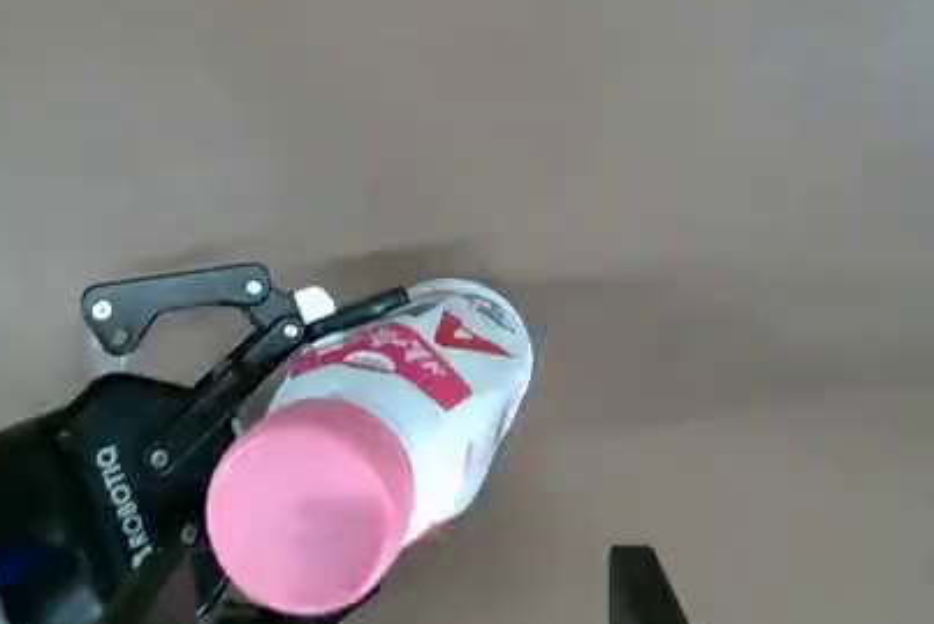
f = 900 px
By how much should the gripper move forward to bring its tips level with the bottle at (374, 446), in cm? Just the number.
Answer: 1.7
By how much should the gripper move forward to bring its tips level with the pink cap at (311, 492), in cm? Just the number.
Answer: 1.1
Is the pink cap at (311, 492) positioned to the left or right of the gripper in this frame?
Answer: left
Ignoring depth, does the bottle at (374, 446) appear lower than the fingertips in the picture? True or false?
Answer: False
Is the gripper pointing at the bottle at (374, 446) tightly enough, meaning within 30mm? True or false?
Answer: True
